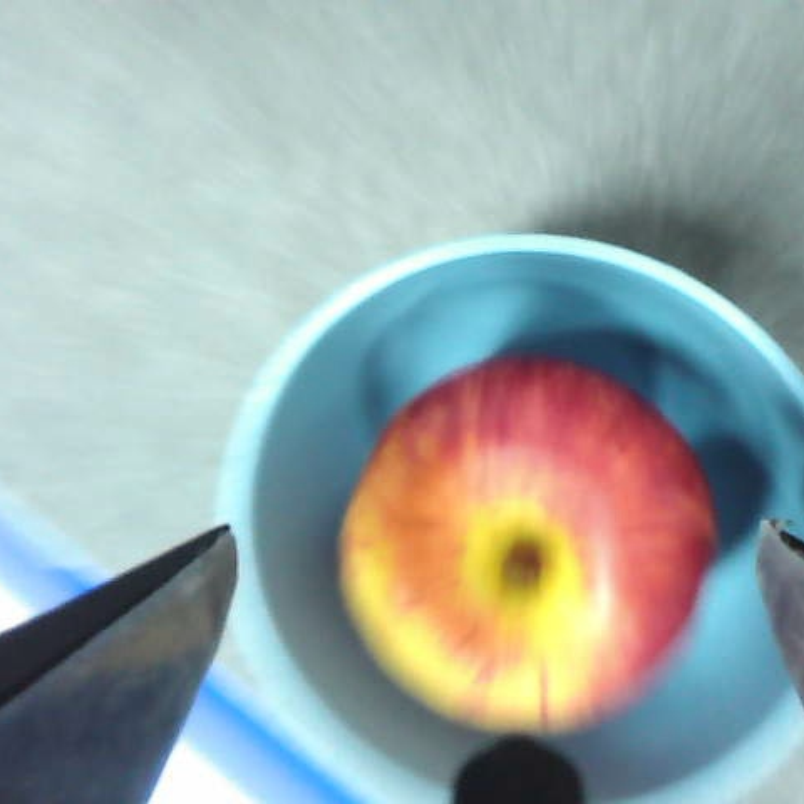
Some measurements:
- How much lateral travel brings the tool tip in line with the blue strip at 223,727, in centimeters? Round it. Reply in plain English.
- The left/right gap between the gripper fingers and the blue strip at 223,727 measures 9 centimeters left.
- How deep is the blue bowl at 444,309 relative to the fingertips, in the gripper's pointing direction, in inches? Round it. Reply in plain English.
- The fingertips would draw level with the blue bowl at 444,309 after a forward move of 2 inches.
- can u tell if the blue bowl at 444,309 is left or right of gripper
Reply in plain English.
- With respect to the fingers, the blue bowl at 444,309 is located on the left.
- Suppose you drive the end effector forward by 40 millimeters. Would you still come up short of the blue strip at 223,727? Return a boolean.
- True
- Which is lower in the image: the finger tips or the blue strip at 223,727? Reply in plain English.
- The blue strip at 223,727 is lower in the image.
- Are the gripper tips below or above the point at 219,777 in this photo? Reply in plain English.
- The gripper tips appear above the point at 219,777 in the photo.
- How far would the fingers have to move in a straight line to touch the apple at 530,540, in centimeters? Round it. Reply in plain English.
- The apple at 530,540 is located 1 centimeter from the end effector's fingertips.
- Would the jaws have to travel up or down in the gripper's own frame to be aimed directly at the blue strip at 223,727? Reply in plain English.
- In the gripper frame, the vertical direction toward the blue strip at 223,727 is down.
